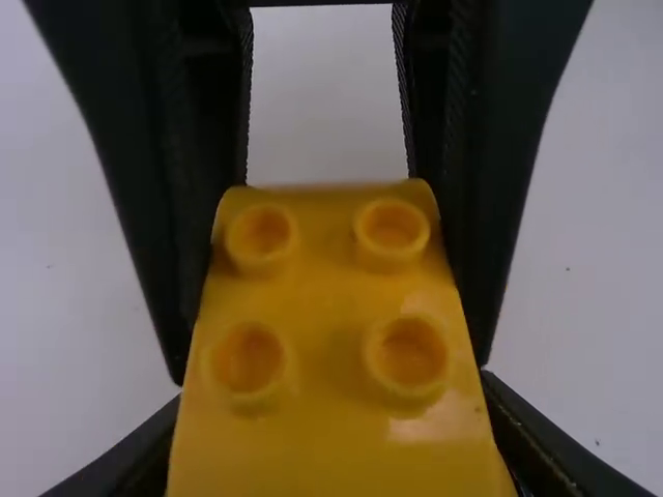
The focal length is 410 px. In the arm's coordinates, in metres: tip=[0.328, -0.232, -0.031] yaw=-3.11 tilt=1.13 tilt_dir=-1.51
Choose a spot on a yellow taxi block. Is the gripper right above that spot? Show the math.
Yellow taxi block: at (326, 311)
Going straight down, the gripper lands at: (342, 399)
Gap right in the picture ~ 0.002 m
Gap up in the picture ~ -0.006 m (as if seen from straight overhead; perspective puts the point's pixel above the landing spot)
Picture right, in the arm's axes = (cos(yaw), sin(yaw)) = (cos(-3.11), sin(-3.11)) = (-1.000, -0.032)
Picture up, in the arm's axes = (-sin(yaw), cos(yaw)) = (0.032, -1.000)
Move = gap right * picture right + gap up * picture up = 0.002 * (-1.000, -0.032) + (-0.006) * (0.032, -1.000) = (-0.002, 0.006) m
Goal = tip + move = (0.328, -0.232) + (-0.002, 0.006) = (0.326, -0.226) m
Length of the move = sqrt((-0.002)**2 + 0.006**2) = 0.006 m
Lined up (within 0.02 m)? 0.006 < 0.02, so yes
